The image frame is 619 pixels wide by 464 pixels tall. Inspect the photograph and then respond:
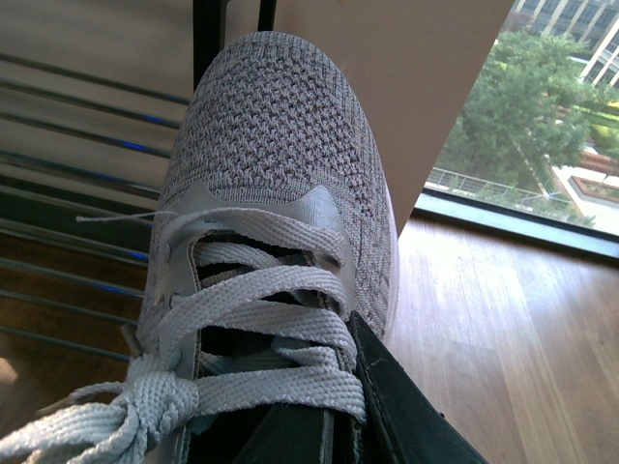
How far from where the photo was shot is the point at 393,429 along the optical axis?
0.061m

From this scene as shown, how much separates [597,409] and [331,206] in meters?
0.845

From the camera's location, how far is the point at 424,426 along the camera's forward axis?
6.1 centimetres

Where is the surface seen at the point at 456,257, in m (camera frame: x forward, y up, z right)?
(0.938, -0.051, 0.357)

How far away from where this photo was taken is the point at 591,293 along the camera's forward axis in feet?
3.057

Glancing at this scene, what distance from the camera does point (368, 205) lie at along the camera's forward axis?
0.127 meters

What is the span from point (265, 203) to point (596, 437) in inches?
32.43

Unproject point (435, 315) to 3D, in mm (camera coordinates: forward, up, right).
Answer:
(788, -162, 258)

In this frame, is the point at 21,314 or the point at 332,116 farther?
the point at 21,314

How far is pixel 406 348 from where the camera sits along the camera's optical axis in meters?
0.715

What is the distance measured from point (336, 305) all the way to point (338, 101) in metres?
0.085

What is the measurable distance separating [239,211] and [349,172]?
0.051 metres

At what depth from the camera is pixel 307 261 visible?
0.286ft

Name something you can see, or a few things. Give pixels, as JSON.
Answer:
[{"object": "laces", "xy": [242, 290]}]

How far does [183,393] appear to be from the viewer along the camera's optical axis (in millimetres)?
69

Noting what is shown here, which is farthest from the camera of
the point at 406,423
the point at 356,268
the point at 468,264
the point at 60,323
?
the point at 468,264

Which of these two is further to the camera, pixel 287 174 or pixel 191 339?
pixel 287 174

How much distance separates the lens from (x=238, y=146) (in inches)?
4.64
